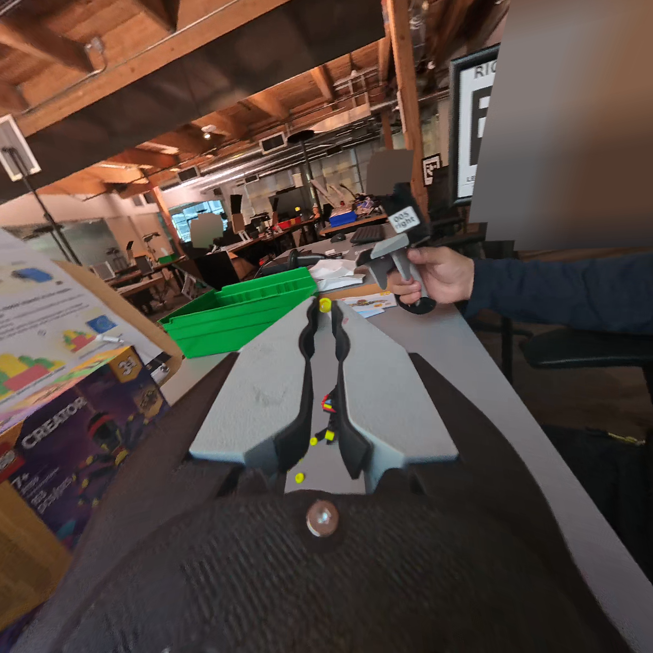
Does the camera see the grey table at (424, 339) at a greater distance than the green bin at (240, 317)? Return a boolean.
False
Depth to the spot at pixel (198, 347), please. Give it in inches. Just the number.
23
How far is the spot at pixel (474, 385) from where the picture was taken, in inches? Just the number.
12
